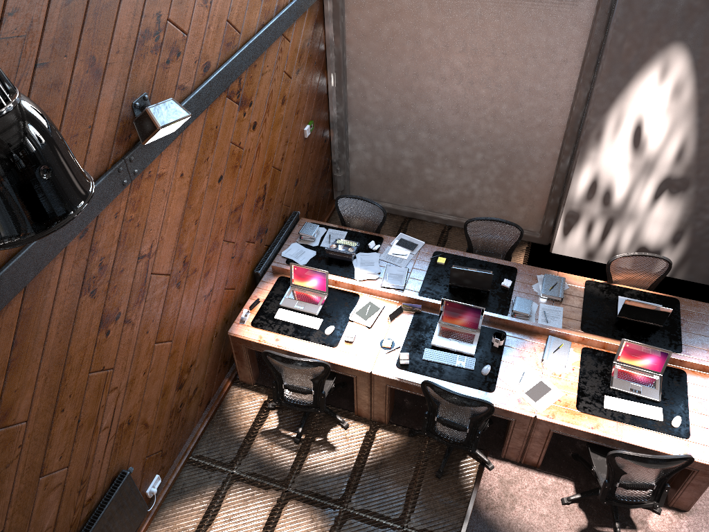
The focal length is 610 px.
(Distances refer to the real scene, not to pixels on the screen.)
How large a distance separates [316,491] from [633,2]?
4.90 metres

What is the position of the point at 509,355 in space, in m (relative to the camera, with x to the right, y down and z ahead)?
(1.34, 0.77, 5.31)

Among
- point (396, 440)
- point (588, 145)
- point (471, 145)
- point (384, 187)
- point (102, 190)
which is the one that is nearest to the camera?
point (102, 190)

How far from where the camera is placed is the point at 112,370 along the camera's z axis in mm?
4192

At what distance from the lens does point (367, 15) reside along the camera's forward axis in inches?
249

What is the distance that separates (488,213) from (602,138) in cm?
178

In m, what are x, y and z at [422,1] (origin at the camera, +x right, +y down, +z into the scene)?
(0.66, -2.60, 6.03)

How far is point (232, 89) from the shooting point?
491cm

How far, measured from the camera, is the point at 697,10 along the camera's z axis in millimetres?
5017

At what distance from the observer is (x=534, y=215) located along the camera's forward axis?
7274 millimetres

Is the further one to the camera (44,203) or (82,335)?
(82,335)

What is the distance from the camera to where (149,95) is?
3932mm

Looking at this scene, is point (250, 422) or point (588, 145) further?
point (588, 145)

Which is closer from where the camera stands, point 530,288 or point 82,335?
point 82,335

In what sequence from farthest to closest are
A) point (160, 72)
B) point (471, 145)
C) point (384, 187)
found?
point (384, 187) > point (471, 145) > point (160, 72)

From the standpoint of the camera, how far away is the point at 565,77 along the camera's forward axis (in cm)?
607

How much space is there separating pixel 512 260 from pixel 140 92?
4789 millimetres

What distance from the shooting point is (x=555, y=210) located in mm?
7057

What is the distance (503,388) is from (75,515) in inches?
131

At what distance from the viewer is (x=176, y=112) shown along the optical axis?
3.85 metres

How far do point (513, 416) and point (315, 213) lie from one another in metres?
3.58

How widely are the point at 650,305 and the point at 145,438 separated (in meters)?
4.32

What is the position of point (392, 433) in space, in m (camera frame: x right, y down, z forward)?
(0.35, 1.54, 5.62)
